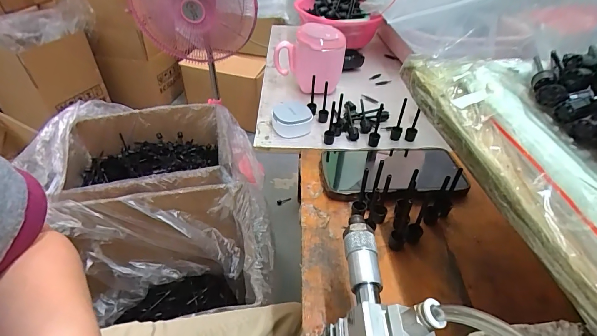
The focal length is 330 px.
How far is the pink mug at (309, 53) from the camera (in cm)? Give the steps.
Opposite edges: (273, 57), (344, 57)
Physical span ≈ 11.5 cm
Span in the image = 344 - 273 = 71 px
Depth = focal length · physical span / span in the image = 330 · 11.5 / 71 = 53.5 cm
